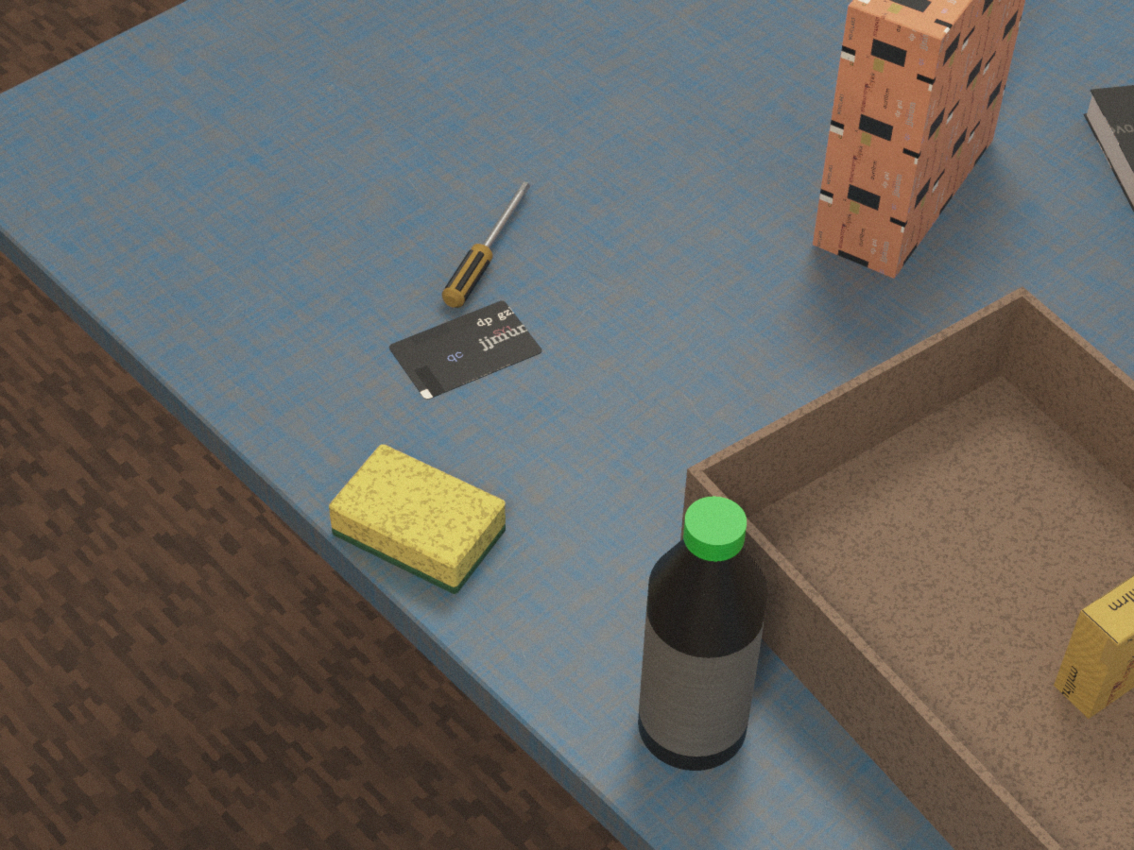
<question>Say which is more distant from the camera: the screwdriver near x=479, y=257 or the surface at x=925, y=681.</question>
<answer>The screwdriver near x=479, y=257.</answer>
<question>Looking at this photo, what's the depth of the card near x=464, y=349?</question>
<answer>4.2ft.</answer>
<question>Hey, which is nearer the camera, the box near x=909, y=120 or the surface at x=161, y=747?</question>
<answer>The box near x=909, y=120.</answer>
